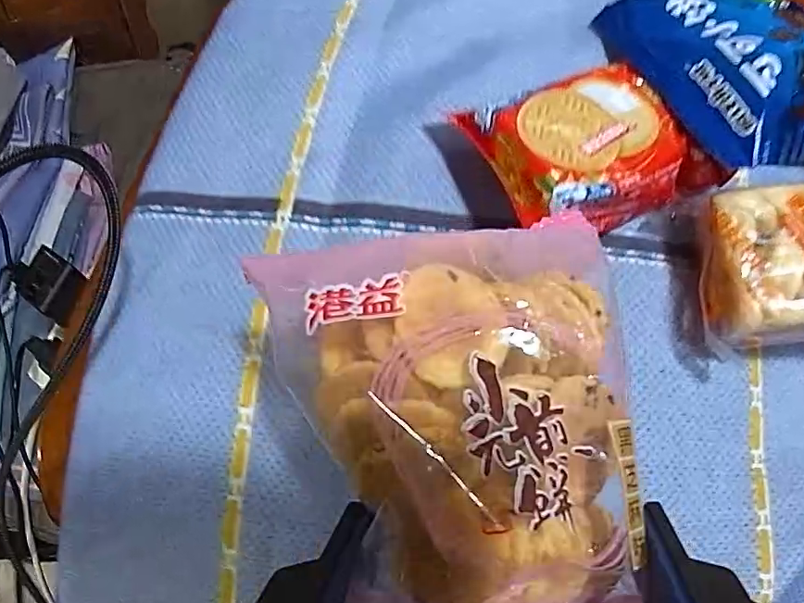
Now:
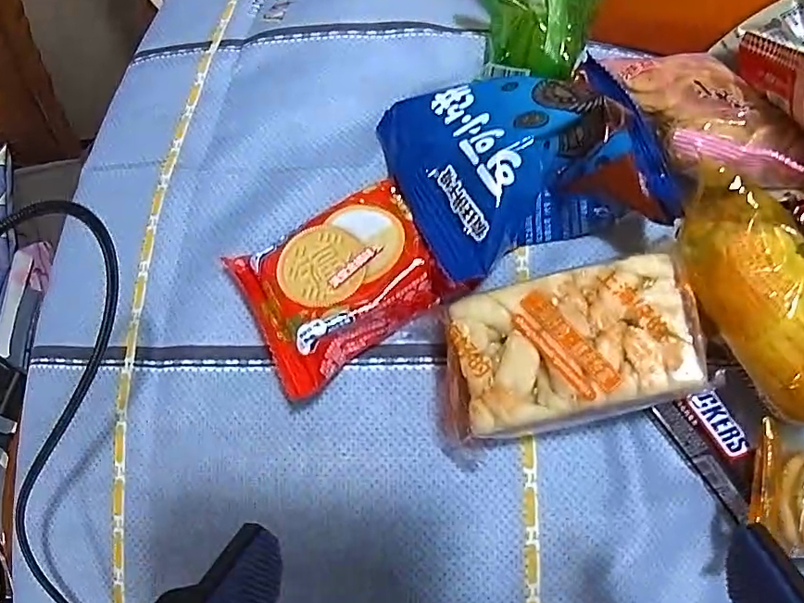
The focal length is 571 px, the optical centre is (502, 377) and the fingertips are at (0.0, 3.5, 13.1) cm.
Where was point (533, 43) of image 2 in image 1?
out of view
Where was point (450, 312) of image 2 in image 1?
[713, 202]
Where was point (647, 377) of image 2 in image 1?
out of view
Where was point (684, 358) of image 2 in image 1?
out of view
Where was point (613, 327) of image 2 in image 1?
out of view
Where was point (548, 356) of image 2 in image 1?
out of view
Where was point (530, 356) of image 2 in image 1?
[798, 255]
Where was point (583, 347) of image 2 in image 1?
out of view
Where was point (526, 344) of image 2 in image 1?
[794, 243]
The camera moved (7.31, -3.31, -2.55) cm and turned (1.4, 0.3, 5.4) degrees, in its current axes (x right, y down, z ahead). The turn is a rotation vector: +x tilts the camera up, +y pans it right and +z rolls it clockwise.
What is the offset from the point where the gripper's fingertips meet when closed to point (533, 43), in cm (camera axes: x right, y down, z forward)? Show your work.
In image 1: out of view, so can't triangulate
Estimated depth ≈ 21.2 cm
Right of the camera ≈ 1.3 cm
Down from the camera ≈ -14.1 cm
Offset = (right, down, depth) - fingertips = (1.3, -14.1, 21.2) - (0.0, 3.5, 13.1) = (1.3, -17.6, 8.1) cm
If I closed now, would that point be between the fingertips? no
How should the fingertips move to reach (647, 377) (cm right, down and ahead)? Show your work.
In image 1: out of view, so can't triangulate
Estimated depth ≈ 17.1 cm
Right of the camera ≈ 4.5 cm
Down from the camera ≈ 0.0 cm
Offset = (right, down, depth) - fingertips = (4.5, 0.0, 17.1) - (0.0, 3.5, 13.1) = (4.5, -3.5, 4.0) cm
If I closed now, would that point be between the fingertips? no
